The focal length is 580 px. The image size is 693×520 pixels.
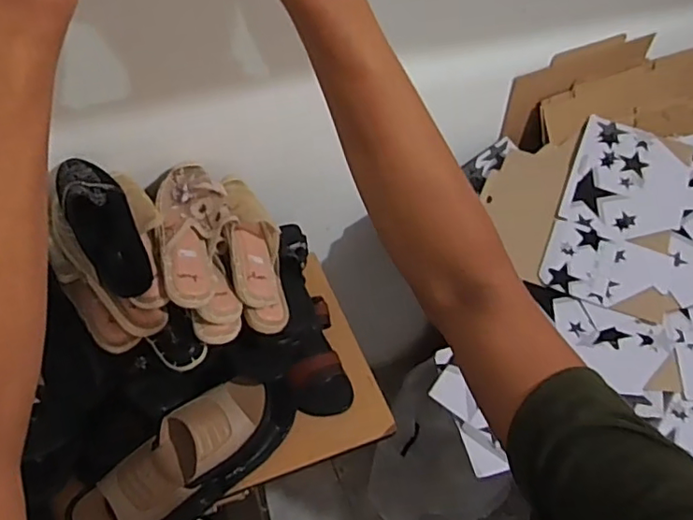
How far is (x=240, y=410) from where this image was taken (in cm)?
85.7

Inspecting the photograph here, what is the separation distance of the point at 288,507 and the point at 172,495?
86.9 cm

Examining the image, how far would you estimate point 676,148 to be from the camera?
3.853 feet

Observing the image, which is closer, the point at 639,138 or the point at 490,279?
the point at 490,279

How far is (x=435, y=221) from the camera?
1.265 feet

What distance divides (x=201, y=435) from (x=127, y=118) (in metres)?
0.480

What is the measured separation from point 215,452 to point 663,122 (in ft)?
3.639

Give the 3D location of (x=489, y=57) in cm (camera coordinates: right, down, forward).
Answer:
(27.2, -38.6, 110.4)

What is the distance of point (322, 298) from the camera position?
1047 mm

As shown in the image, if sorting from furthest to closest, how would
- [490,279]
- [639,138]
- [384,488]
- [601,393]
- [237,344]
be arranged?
[384,488], [639,138], [237,344], [490,279], [601,393]

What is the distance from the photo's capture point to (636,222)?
3.547 feet

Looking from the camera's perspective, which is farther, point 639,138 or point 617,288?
point 639,138

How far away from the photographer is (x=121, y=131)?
852mm

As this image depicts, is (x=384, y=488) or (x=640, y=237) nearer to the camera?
(x=640, y=237)

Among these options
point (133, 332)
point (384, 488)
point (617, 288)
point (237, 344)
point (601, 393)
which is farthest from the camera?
point (384, 488)

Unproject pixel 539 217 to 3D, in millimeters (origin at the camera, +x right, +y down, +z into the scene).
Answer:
(356, -79, 1081)

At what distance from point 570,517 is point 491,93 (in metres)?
0.954

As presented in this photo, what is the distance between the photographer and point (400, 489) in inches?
63.50

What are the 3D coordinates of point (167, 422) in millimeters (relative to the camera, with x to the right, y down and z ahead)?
(-262, 237, 841)

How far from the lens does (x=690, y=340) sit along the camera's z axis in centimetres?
95.6

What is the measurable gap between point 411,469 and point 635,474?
1.397 metres

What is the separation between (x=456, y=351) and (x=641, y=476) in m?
0.130

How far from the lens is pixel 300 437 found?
0.924 m
